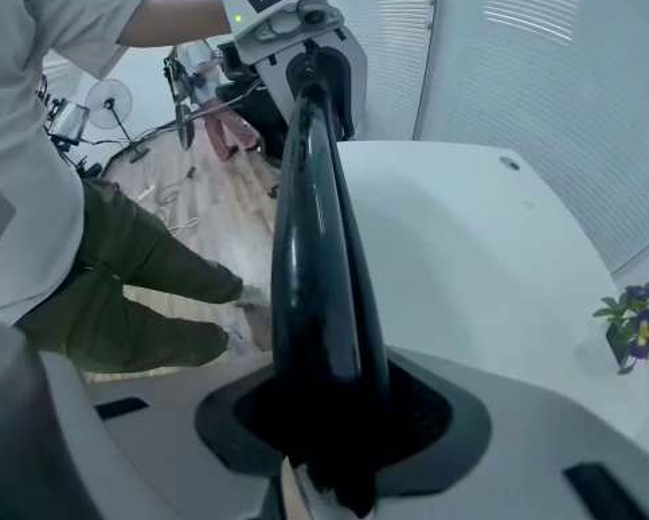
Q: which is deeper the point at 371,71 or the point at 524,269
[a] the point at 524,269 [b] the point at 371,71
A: b
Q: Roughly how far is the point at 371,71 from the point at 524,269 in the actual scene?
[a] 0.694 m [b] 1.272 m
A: b
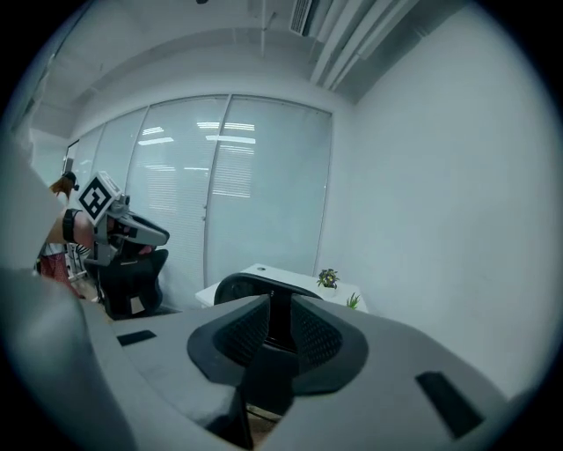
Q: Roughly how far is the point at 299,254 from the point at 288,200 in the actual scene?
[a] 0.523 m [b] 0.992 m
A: a
